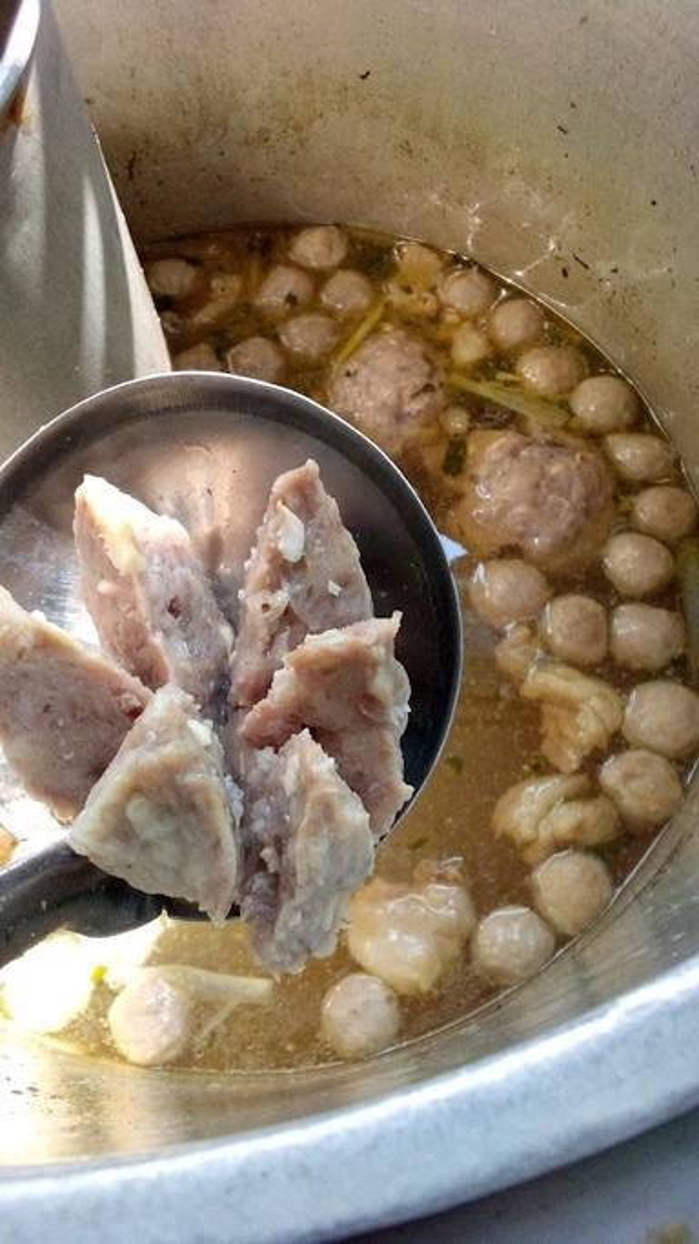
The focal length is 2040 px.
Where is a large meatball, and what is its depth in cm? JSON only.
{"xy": [534, 498], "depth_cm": 90.8}
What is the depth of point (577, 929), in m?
0.842
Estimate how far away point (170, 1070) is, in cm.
82.8
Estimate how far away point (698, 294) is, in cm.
93.5
